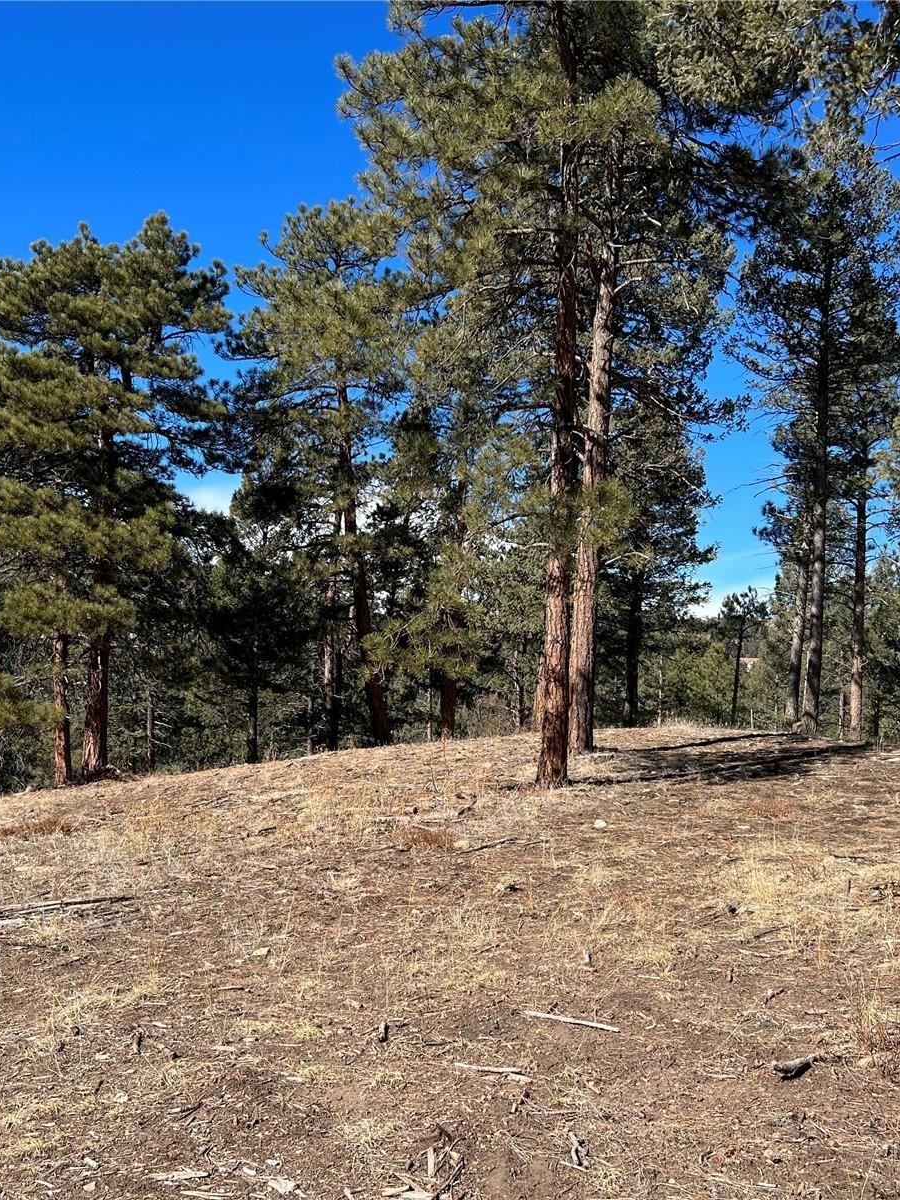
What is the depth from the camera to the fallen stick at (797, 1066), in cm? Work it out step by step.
Edge pixels: (771, 1069), (824, 1056)
Real span across the view: about 26.6 cm
Apparent span = sqrt((824 - 771)^2 + (1069 - 1056)^2) = 55 px
Focal length: about 820 px
Distance = focal length * real span / apparent span = 820 * 26.6 / 55 = 396.6 cm
